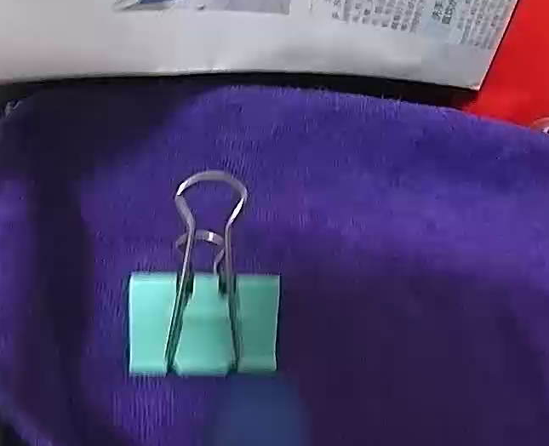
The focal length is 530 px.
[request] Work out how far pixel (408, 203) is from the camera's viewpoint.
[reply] The depth is 0.21 metres.
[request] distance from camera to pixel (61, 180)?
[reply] I'd estimate 0.16 metres.
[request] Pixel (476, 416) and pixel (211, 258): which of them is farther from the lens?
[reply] Pixel (211, 258), it's more distant.
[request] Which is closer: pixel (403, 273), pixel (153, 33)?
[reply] Pixel (153, 33) is closer to the camera.
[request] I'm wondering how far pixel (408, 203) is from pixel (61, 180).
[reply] The distance is about 0.13 metres.
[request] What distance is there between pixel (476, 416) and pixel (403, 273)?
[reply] approx 0.06 metres
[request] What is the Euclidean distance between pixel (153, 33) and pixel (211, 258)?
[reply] Around 0.08 metres, point to point.
